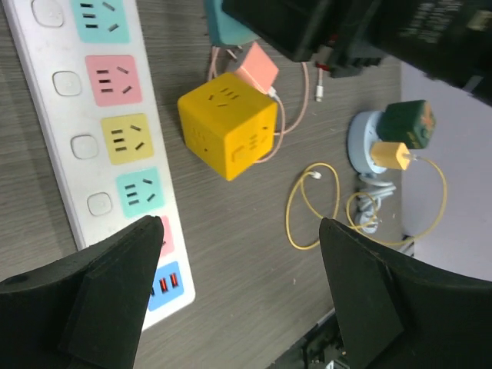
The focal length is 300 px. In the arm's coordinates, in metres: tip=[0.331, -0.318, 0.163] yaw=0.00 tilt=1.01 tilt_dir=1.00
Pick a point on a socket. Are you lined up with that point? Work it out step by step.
Socket: pixel (113, 76)
Spot straight below the gripper: (144, 200)
Offset right in the picture ≈ -0.022 m
Offset up in the picture ≈ 0.090 m
Picture right, in the arm's axes = (cos(yaw), sin(yaw)) = (cos(0.00), sin(0.00)) = (1.000, 0.000)
Picture up, in the arm's axes = (-sin(yaw), cos(yaw)) = (0.000, 1.000)
Move = offset right · picture right + offset up · picture up = -0.022 · (1.000, 0.000) + 0.090 · (0.000, 1.000) = (-0.022, 0.090) m
Goal = tip + move = (0.331, -0.318) + (-0.022, 0.090) = (0.309, -0.228) m
Distance to move = √((-0.022)² + 0.090²) = 0.093 m
Lined up (within 0.02 m)? 0.093 ≥ 0.02, so no
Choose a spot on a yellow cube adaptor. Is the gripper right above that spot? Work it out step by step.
Yellow cube adaptor: pixel (227, 117)
Spot straight below the gripper: (144, 200)
Offset right in the picture ≈ 0.050 m
Offset up in the picture ≈ 0.064 m
Picture right, in the arm's axes = (cos(yaw), sin(yaw)) = (cos(0.00), sin(0.00)) = (1.000, 0.000)
Picture up, in the arm's axes = (-sin(yaw), cos(yaw)) = (0.000, 1.000)
Move = offset right · picture right + offset up · picture up = 0.050 · (1.000, 0.000) + 0.064 · (0.000, 1.000) = (0.050, 0.064) m
Goal = tip + move = (0.331, -0.318) + (0.050, 0.064) = (0.381, -0.254) m
Distance to move = √(0.050² + 0.064²) = 0.081 m
Lined up (within 0.02 m)? 0.081 ≥ 0.02, so no
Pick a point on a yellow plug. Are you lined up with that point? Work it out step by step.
Yellow plug: pixel (392, 155)
Spot straight below the gripper: (144, 200)
Offset right in the picture ≈ 0.349 m
Offset up in the picture ≈ 0.038 m
Picture right, in the arm's axes = (cos(yaw), sin(yaw)) = (cos(0.00), sin(0.00)) = (1.000, 0.000)
Picture up, in the arm's axes = (-sin(yaw), cos(yaw)) = (0.000, 1.000)
Move = offset right · picture right + offset up · picture up = 0.349 · (1.000, 0.000) + 0.038 · (0.000, 1.000) = (0.349, 0.038) m
Goal = tip + move = (0.331, -0.318) + (0.349, 0.038) = (0.680, -0.280) m
Distance to move = √(0.349² + 0.038²) = 0.351 m
Lined up (within 0.02 m)? 0.351 ≥ 0.02, so no
